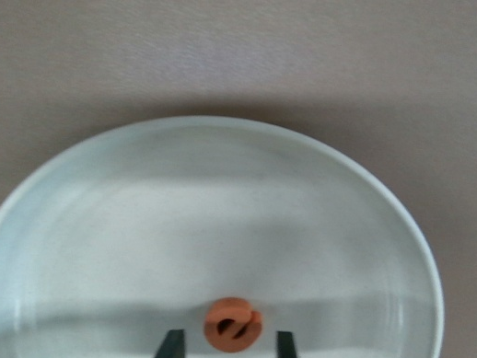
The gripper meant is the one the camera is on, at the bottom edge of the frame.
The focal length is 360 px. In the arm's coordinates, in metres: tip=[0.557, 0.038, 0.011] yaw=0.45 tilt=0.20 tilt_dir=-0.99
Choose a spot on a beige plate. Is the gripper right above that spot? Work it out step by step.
Beige plate: at (70, 231)
Where the gripper would land: (232, 351)
Gap right in the picture ≈ -0.065 m
Gap up in the picture ≈ 0.059 m
Picture right, in the arm's axes = (cos(yaw), sin(yaw)) = (cos(0.45), sin(0.45)) = (0.900, 0.435)
Picture up, in the arm's axes = (-sin(yaw), cos(yaw)) = (-0.435, 0.900)
Move = gap right * picture right + gap up * picture up = -0.065 * (0.900, 0.435) + 0.059 * (-0.435, 0.900) = (-0.084, 0.025) m
Goal = tip + move = (0.557, 0.038) + (-0.084, 0.025) = (0.473, 0.063) m
Length of the move = sqrt((-0.084)^2 + 0.025^2) = 0.088 m
Lined up (within 0.02 m)? 0.088 >= 0.02, so no
